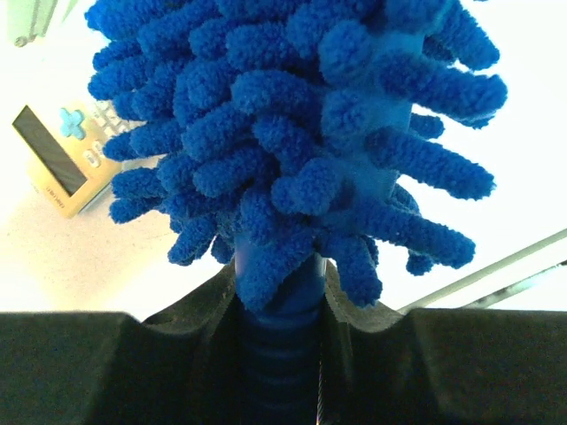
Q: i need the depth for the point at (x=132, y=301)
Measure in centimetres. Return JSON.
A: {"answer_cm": 26.7}
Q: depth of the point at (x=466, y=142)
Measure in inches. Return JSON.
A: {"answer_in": 6.8}
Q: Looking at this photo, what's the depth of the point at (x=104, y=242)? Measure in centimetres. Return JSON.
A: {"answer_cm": 25.5}
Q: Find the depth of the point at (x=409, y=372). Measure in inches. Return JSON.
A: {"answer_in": 1.4}
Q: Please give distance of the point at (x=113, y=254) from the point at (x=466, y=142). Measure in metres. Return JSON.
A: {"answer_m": 0.242}
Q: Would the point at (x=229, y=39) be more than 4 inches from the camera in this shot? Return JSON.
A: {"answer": false}
